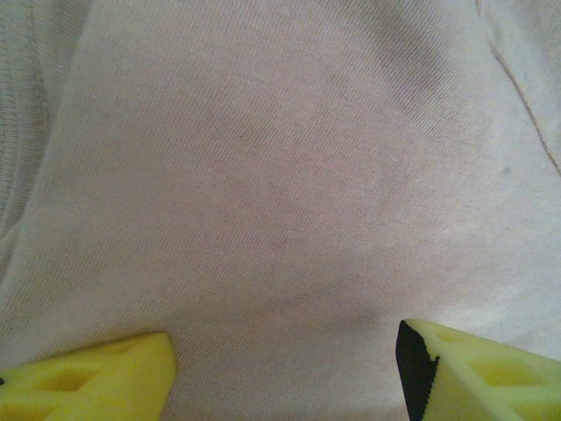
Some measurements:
* **measured depth of the surface at <284, 390>:** 11.1 cm
* **measured depth of the surface at <336, 69>:** 9.6 cm
* **measured depth of the surface at <236, 106>:** 9.0 cm
